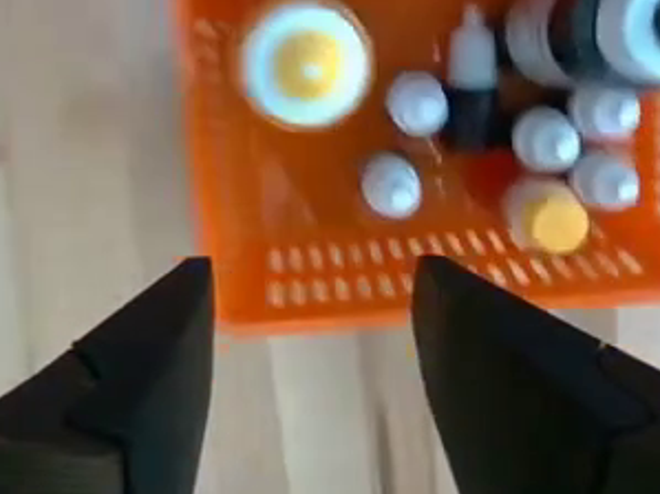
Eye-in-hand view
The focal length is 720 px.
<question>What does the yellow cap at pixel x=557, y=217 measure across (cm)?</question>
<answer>1.8</answer>
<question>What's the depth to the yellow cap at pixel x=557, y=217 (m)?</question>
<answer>0.207</answer>
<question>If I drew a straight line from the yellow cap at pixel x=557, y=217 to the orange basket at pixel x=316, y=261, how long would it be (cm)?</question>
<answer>8.2</answer>
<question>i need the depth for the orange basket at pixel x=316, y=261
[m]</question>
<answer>0.252</answer>
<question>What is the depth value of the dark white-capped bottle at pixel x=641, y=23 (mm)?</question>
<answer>162</answer>
